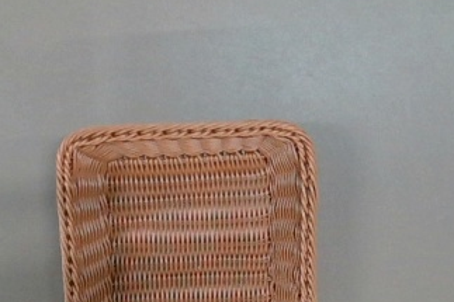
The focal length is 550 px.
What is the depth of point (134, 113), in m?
0.562
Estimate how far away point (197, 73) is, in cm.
55.7
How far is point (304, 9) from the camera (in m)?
0.549
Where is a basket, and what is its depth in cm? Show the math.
Pixel: (187, 218)
Edges: (66, 295), (313, 288)
Span in pixels = √((313 − 66)² + (295 − 288)²) = 247 px
True span ≈ 23.7 cm
Depth = focal length × true span ÷ span in pixels = 550 × 23.7 ÷ 247 = 52.8 cm
